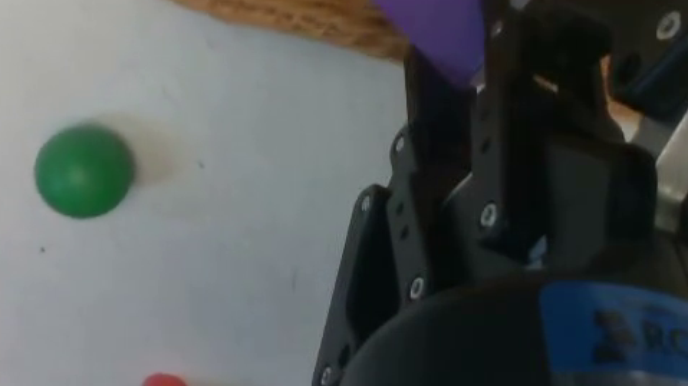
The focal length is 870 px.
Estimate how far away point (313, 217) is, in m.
0.44
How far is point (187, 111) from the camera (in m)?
0.41
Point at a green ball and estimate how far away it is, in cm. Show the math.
Pixel: (85, 167)
Edges: (35, 170), (134, 170)
Size in the image = 134 − 35 = 99 px
Physical size ≈ 4.5 cm
Distance = focal length × physical size ÷ size in the image = 870 × 4.5 ÷ 99 = 39.5 cm
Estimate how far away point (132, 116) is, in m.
0.42
